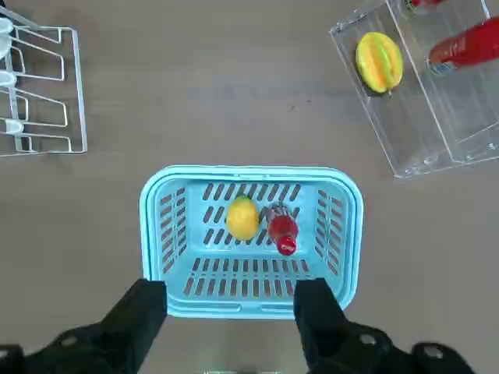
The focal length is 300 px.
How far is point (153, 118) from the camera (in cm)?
58.3
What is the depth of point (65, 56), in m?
0.562
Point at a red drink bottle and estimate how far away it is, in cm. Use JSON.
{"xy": [282, 230], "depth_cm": 46.4}
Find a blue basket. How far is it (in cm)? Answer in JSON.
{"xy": [250, 173], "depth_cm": 42.7}
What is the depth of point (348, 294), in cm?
45.5
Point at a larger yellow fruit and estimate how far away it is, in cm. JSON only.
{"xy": [378, 61], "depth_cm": 50.6}
